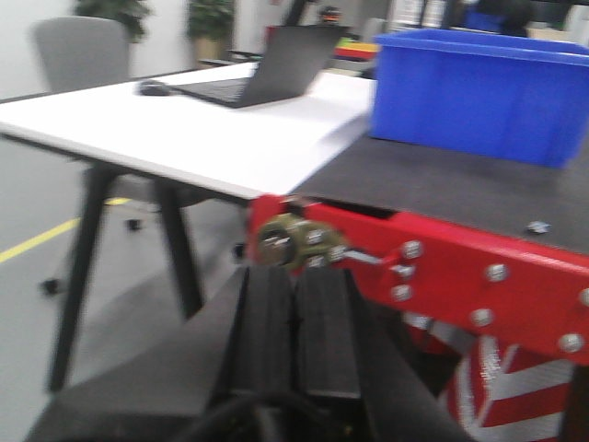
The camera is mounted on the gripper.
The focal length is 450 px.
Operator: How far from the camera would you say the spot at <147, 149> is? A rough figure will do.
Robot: 75cm
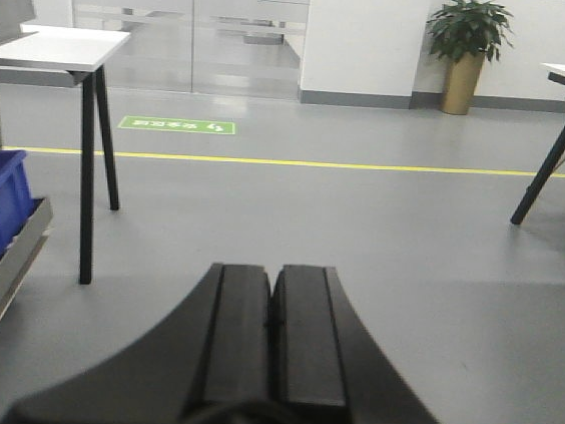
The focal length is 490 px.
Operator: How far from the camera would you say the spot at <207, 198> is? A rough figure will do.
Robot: 227cm
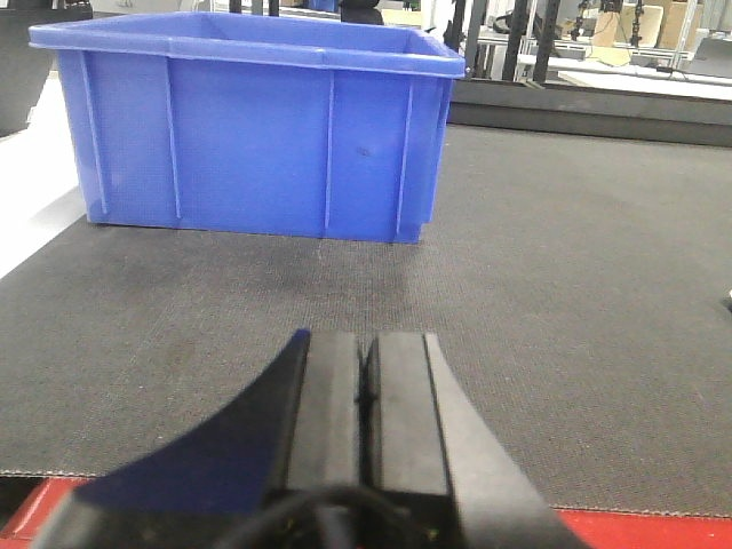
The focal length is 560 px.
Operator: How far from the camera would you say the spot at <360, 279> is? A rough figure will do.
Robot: 47cm
